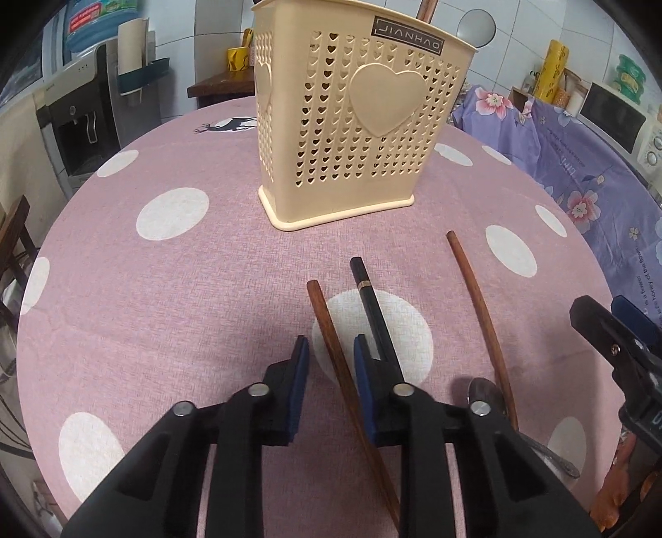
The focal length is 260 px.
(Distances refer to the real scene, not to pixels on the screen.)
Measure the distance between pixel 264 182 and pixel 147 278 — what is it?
0.11 m

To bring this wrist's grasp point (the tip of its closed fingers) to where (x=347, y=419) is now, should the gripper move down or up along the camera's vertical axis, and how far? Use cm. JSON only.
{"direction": "down", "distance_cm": 3.4}

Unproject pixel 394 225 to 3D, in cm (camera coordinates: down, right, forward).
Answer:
(-4.2, 5.0, 19.8)

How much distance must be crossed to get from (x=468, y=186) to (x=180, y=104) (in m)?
0.91

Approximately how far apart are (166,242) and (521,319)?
28.0 cm

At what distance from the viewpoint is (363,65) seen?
0.318ft

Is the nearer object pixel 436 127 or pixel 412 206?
pixel 436 127

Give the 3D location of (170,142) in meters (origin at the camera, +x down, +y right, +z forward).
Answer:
(-0.183, -0.220, 0.258)

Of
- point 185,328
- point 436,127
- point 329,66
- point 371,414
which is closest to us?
point 371,414

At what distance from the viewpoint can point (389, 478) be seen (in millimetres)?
92

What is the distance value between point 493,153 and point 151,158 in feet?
1.93

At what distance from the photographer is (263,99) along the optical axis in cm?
11.8

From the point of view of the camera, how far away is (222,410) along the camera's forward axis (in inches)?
2.82

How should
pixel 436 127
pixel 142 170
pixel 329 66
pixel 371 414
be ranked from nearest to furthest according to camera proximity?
pixel 371 414
pixel 329 66
pixel 436 127
pixel 142 170

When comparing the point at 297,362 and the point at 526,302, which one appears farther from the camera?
the point at 526,302

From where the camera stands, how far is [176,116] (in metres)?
0.64

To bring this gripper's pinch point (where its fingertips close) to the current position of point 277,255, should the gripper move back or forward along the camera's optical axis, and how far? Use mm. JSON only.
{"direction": "forward", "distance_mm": 34}

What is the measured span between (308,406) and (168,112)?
3.295ft

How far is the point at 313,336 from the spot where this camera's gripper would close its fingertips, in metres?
0.01

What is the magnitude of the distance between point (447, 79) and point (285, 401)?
0.20 m

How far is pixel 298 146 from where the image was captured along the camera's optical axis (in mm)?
129

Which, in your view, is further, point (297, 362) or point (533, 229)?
point (533, 229)

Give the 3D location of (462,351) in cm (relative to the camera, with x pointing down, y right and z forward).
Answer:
(4.6, 8.2, 13.9)

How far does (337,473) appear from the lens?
93 millimetres

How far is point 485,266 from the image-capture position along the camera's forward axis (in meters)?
0.19

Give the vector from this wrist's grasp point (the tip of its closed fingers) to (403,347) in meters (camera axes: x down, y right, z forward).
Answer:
(0.005, 0.041, 0.007)

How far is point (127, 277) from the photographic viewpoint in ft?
0.45
